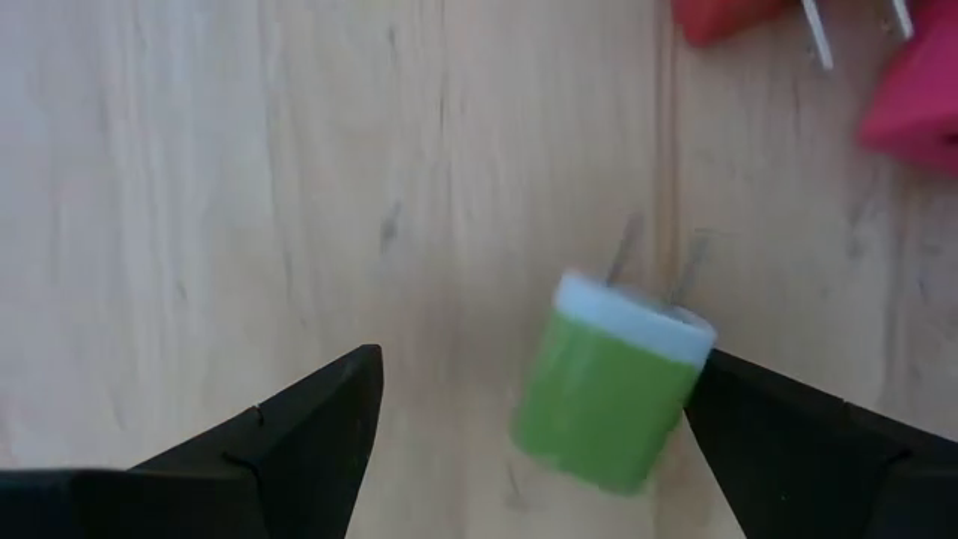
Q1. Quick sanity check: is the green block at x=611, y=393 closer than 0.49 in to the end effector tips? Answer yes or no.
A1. No.

